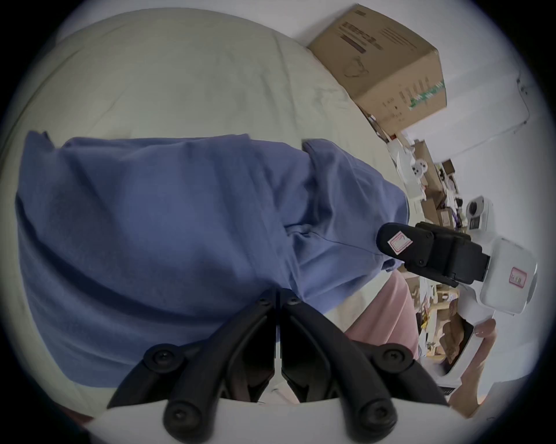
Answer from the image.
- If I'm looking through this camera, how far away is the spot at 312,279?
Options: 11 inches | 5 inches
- 5 inches
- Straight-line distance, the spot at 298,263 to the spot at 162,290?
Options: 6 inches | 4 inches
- 4 inches
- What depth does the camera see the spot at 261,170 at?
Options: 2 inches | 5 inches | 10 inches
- 5 inches
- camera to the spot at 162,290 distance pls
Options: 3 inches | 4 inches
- 3 inches
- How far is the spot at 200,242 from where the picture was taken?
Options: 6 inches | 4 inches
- 4 inches
